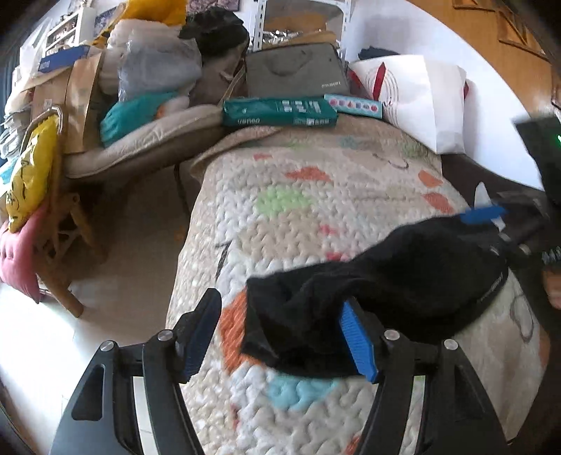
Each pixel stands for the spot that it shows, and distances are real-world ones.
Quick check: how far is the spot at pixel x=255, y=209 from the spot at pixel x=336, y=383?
As the crow flies, the spot at pixel x=255, y=209 to the spot at pixel x=336, y=383 is 27.2 cm.
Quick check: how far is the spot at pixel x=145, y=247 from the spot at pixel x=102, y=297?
As the crow flies, the spot at pixel x=145, y=247 to the spot at pixel x=102, y=297 is 26.2 cm.
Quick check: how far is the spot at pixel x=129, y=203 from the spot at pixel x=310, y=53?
As the crow flies, the spot at pixel x=129, y=203 to the spot at pixel x=310, y=53 is 109.5 cm.
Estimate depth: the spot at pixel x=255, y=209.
From the viewpoint of this photo, the spot at pixel x=255, y=209 is 34.2 cm away.
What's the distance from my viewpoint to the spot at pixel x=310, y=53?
From the lens, the spot at pixel x=310, y=53 is about 62.5 cm away.
